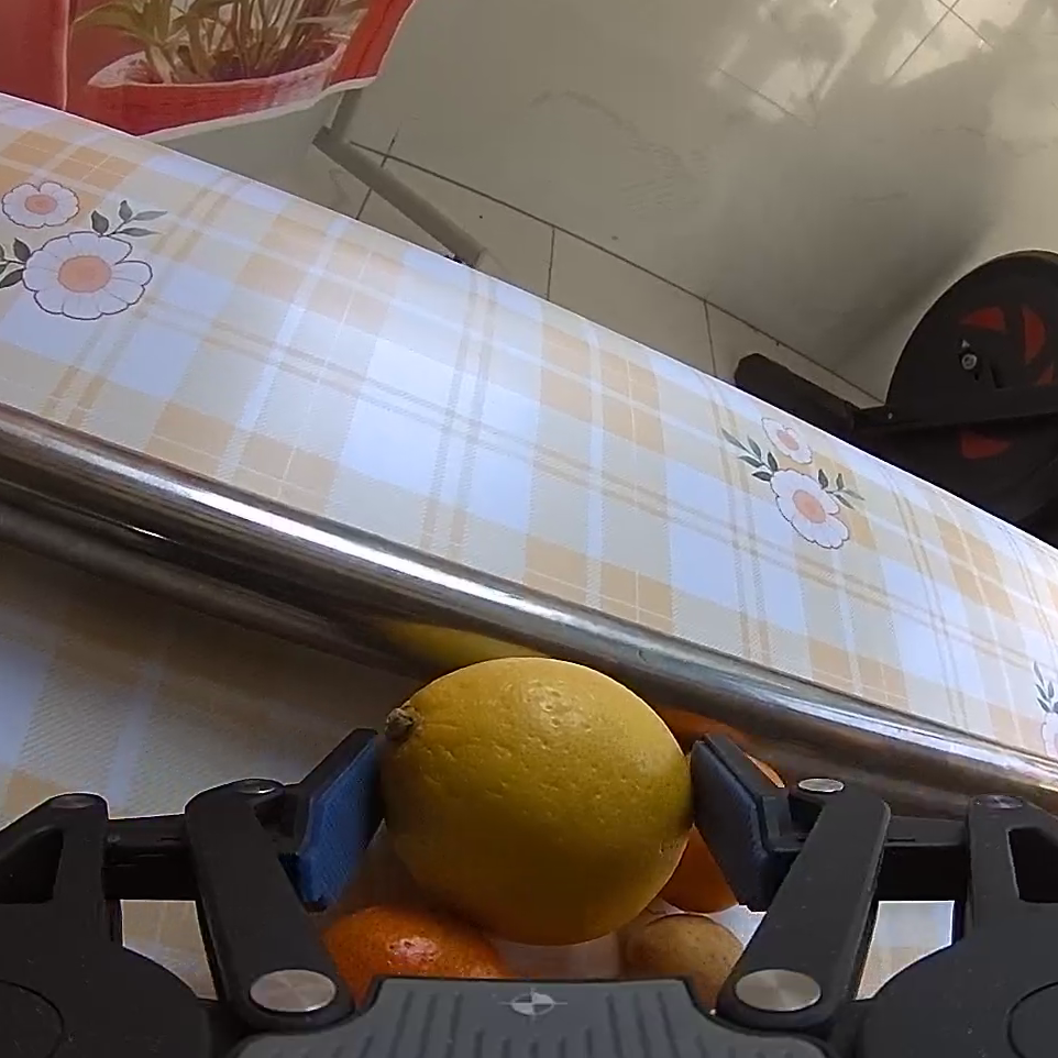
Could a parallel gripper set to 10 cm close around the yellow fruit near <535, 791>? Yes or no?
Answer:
yes
